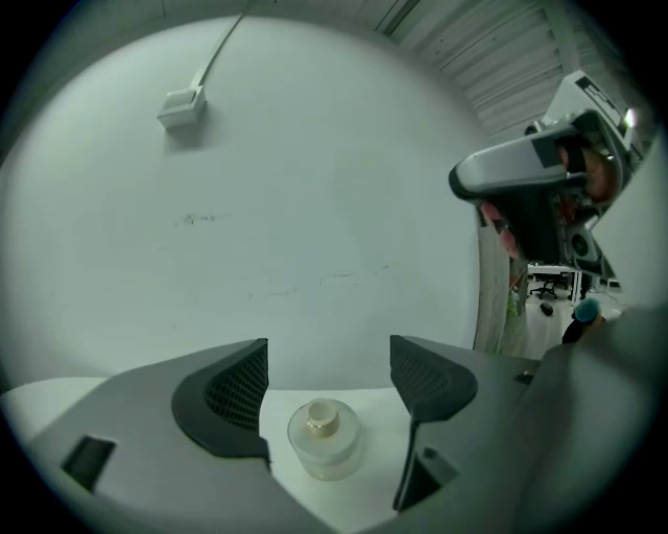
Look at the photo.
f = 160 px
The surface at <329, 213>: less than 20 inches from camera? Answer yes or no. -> Yes
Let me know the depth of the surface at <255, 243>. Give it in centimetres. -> About 25.5 centimetres.
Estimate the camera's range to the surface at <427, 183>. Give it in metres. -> About 0.416 metres from the camera.
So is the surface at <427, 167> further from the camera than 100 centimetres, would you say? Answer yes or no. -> No
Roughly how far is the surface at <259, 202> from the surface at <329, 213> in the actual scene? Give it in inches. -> That's roughly 5.2 inches.
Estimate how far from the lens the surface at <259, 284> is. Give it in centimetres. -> It's about 25.9 centimetres away.
